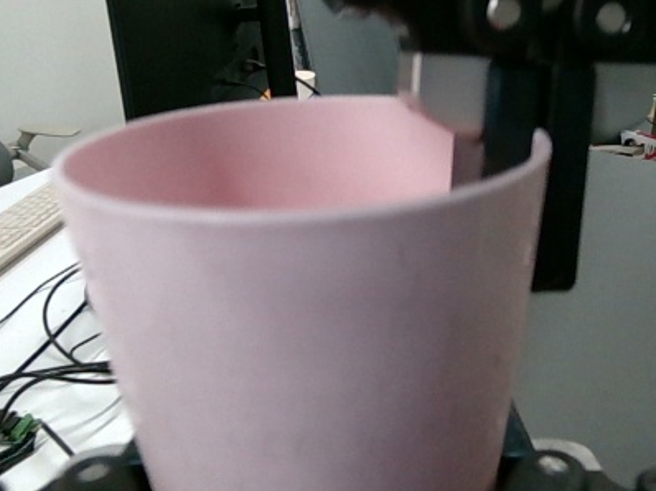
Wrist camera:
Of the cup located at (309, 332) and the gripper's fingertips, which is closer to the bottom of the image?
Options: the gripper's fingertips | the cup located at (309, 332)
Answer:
the gripper's fingertips
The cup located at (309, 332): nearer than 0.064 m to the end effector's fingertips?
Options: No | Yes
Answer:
No
